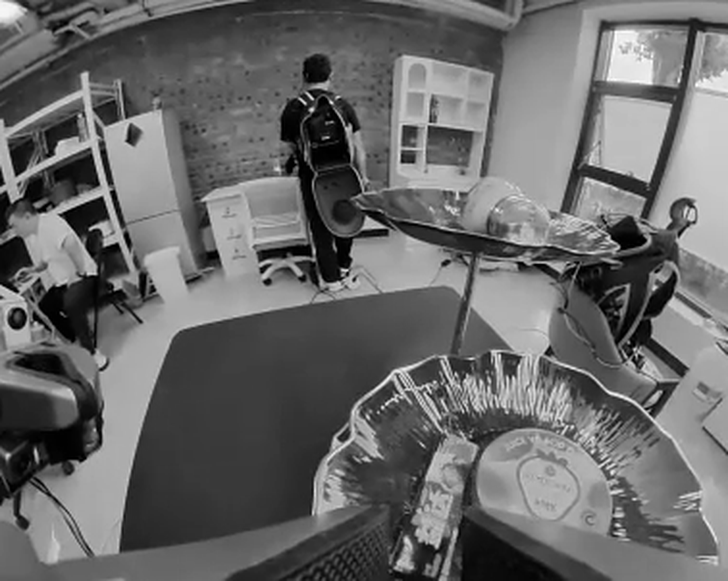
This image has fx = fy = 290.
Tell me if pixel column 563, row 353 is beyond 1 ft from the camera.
Yes
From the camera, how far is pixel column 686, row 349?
4 ft
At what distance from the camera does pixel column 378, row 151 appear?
11 ft
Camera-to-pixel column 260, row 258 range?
9 ft
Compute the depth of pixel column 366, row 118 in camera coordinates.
10 ft
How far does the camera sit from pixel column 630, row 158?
6 ft
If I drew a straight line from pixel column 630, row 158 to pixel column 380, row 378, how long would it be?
10 ft
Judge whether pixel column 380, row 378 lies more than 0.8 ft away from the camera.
Yes
